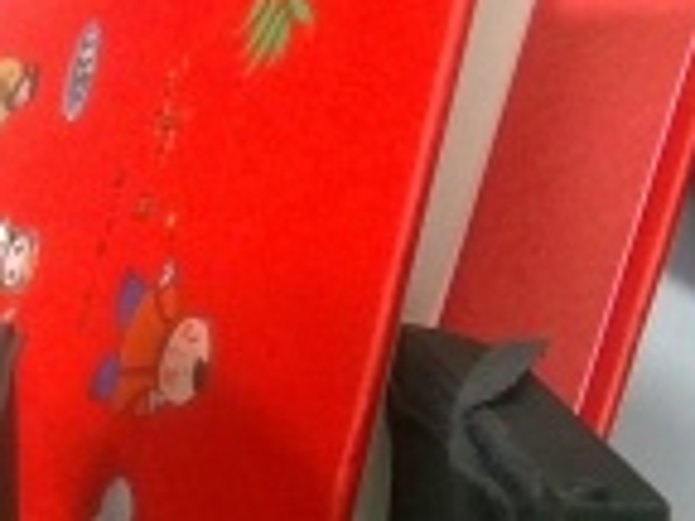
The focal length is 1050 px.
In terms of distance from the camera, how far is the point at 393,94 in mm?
98

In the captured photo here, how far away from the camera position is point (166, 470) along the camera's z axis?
107mm

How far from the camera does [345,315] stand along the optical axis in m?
0.093

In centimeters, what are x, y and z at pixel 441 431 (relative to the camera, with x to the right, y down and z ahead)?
(0.7, 1.4, 8.6)

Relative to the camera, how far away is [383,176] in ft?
0.312

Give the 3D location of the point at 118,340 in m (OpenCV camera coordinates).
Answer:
(-0.029, 0.010, 0.131)

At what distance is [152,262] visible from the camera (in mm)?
131

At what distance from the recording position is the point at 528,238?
10.5 cm

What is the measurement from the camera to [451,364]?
0.092m

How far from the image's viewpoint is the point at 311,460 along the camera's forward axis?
0.296ft

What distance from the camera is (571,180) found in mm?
104
